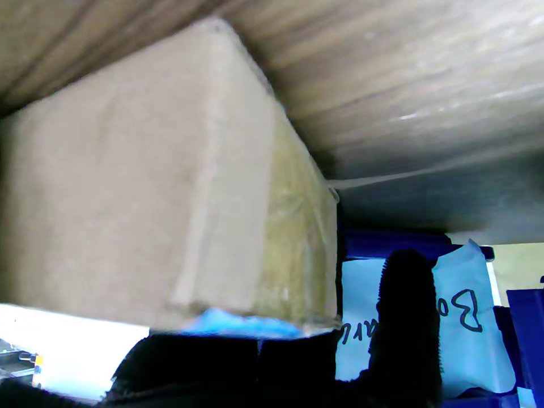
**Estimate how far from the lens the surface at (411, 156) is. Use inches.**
Roughly 3.9 inches

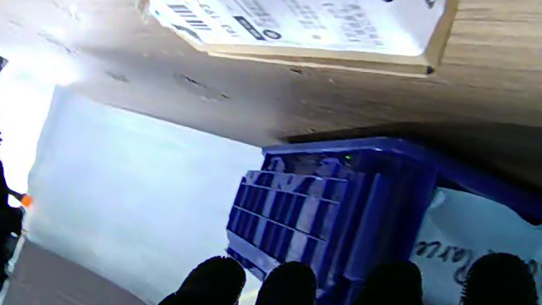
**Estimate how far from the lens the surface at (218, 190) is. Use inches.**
Roughly 31.4 inches

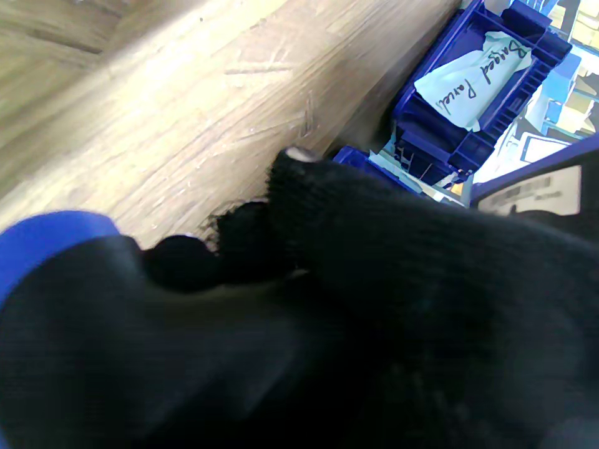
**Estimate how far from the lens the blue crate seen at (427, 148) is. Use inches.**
Roughly 16.8 inches

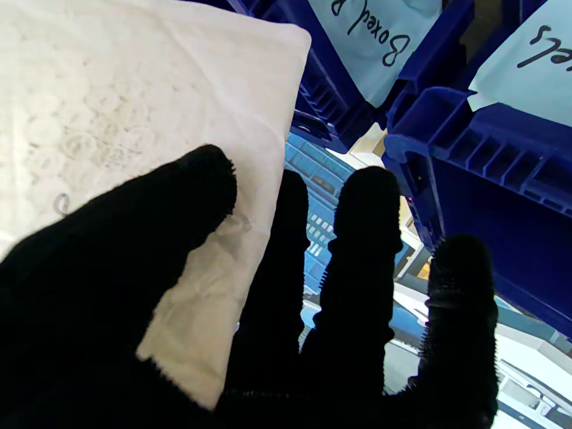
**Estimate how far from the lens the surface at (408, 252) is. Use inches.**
Roughly 16.9 inches

